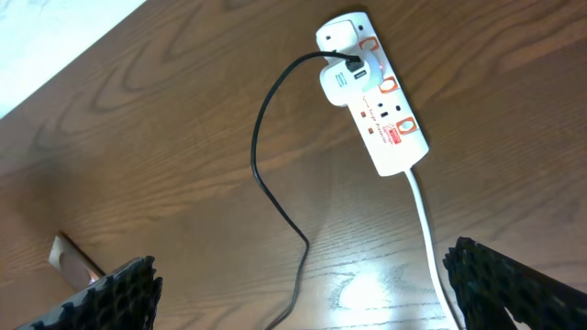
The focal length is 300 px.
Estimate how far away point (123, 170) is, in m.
0.547
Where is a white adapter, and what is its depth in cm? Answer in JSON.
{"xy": [361, 86], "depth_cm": 33.6}
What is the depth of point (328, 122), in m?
0.410
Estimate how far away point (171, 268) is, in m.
0.527
